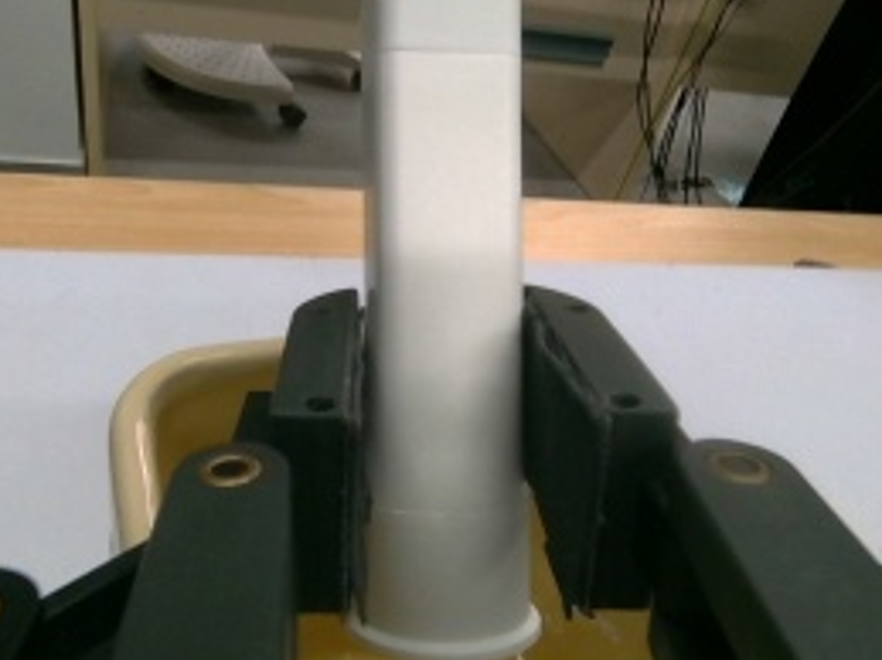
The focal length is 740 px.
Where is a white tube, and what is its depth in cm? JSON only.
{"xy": [441, 607], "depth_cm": 9.5}
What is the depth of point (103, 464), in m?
0.240
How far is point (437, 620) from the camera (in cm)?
9.5
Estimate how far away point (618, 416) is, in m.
0.074
